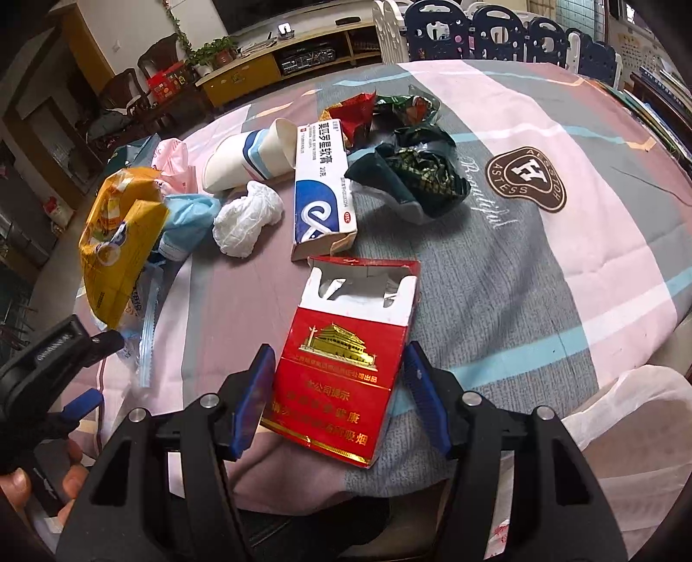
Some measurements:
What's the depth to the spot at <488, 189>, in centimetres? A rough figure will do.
Around 17 cm.
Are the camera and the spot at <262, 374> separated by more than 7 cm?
Yes.
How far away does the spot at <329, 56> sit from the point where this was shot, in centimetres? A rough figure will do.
Around 154 cm.
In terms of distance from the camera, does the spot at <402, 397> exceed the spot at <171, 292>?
No.
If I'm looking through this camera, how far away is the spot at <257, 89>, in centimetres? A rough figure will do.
Around 172 cm.
